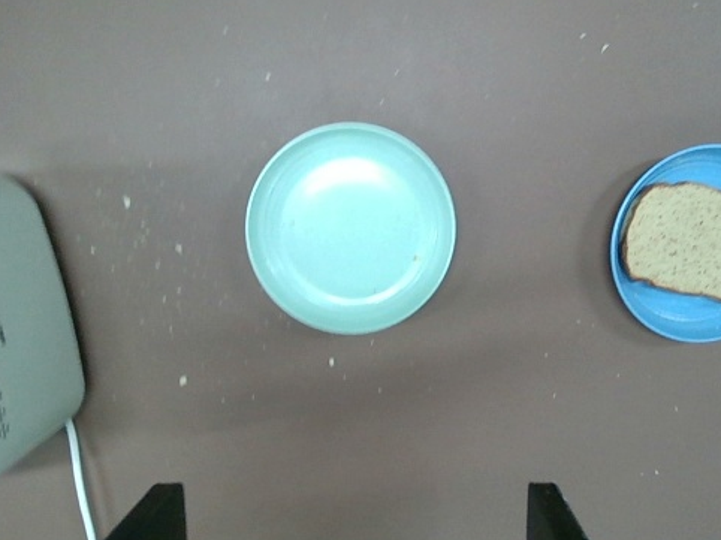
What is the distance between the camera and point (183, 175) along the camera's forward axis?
565 mm

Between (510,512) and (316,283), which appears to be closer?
(316,283)

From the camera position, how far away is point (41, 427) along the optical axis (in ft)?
1.634

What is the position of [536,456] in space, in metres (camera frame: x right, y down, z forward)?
(0.189, 0.201, 0.609)

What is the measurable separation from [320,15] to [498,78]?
17.9 centimetres

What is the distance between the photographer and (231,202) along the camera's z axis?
0.570 metres

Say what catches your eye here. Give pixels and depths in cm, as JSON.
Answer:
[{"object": "mint-green plate", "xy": [352, 228], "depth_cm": 56.9}]

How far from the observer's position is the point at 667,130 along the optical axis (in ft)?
1.841

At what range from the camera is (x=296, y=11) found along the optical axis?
545mm

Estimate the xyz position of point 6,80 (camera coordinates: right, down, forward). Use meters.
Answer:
(-0.326, -0.175, 0.553)

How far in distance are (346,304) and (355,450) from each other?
0.520 feet

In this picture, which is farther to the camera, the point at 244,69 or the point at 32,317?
the point at 244,69

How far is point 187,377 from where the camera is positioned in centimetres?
59.4

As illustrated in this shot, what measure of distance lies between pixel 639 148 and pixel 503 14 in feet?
0.621

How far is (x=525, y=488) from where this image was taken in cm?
61.4

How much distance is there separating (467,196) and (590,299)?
16.8 centimetres

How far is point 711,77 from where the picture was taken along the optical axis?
55.4 cm

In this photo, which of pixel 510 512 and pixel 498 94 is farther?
pixel 510 512
